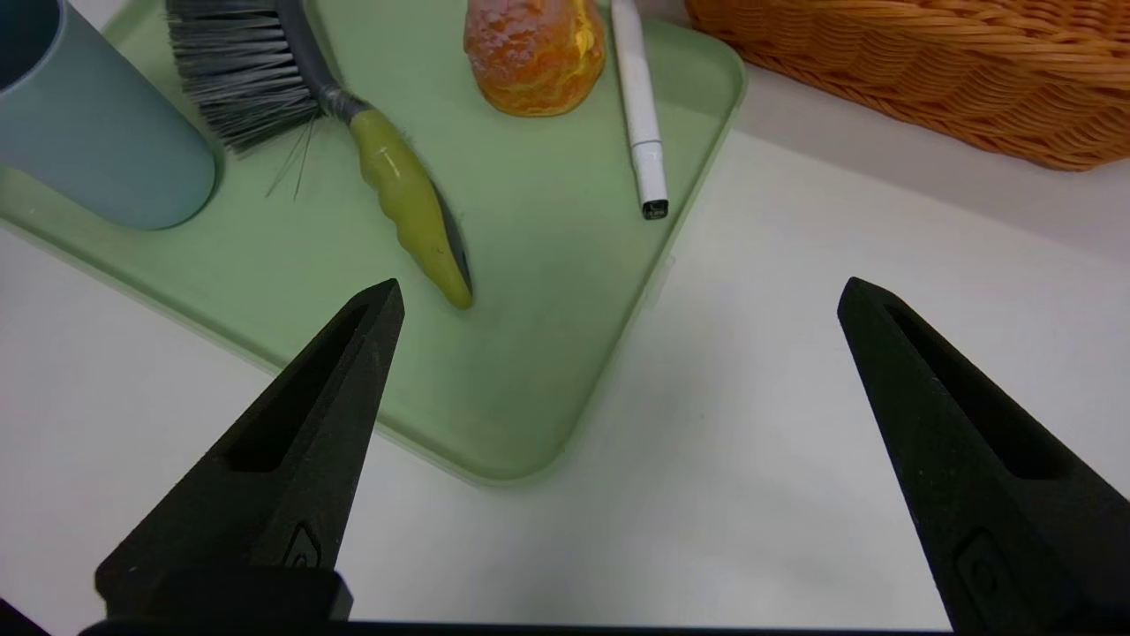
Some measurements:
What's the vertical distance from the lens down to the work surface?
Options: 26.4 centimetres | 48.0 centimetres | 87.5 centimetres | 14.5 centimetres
26.4 centimetres
